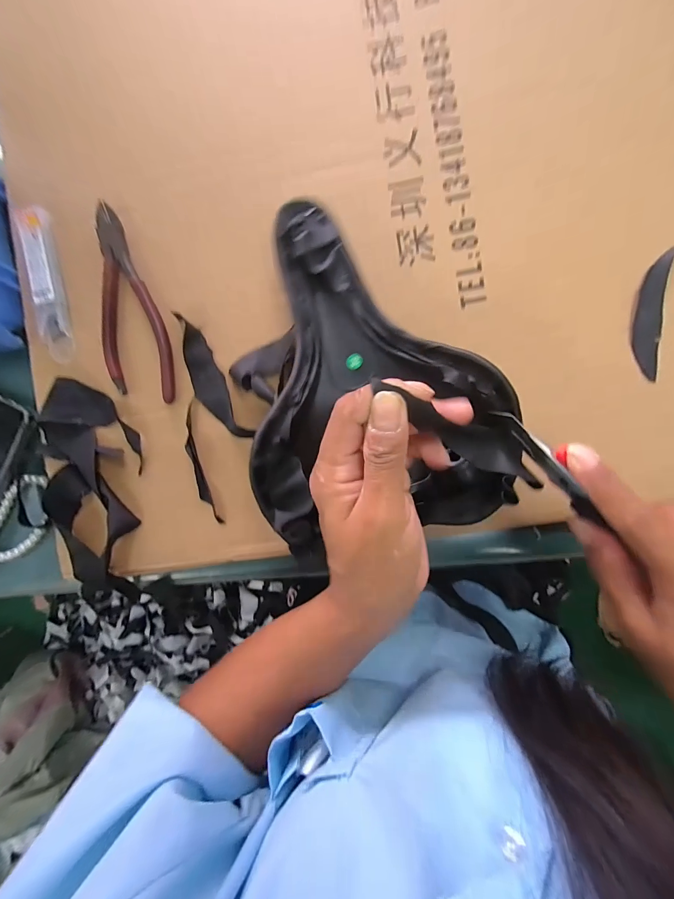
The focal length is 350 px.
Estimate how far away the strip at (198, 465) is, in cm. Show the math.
Edges: (190, 400), (221, 525)
Actual span across the line of sight ≈ 10.4 cm
Apparent span = √((221 − 190)² + (525 − 400)²) = 129 px
Depth = focal length × actual span ÷ apparent span = 350 × 10.4 ÷ 129 = 28.2 cm
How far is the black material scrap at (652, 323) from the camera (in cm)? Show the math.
Edges: (672, 246), (652, 383)
Actual span across the line of sight ≈ 10.1 cm
Apparent span = √((672 − 652)² + (383 − 246)²) = 138 px
Depth = focal length × actual span ÷ apparent span = 350 × 10.1 ÷ 138 = 25.6 cm
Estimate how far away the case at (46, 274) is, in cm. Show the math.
Edges: (27, 207), (60, 362)
Actual span across the line of sight ≈ 13.2 cm
Apparent span = √((60 − 27)² + (362 − 207)²) = 158 px
Depth = focal length × actual span ÷ apparent span = 350 × 13.2 ÷ 158 = 29.2 cm
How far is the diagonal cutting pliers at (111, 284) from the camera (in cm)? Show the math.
Edges: (95, 210), (126, 394)
Actual span across the line of sight ≈ 15.3 cm
Apparent span = √((126 − 95)² + (394 − 210)²) = 187 px
Depth = focal length × actual span ÷ apparent span = 350 × 15.3 ÷ 187 = 28.6 cm
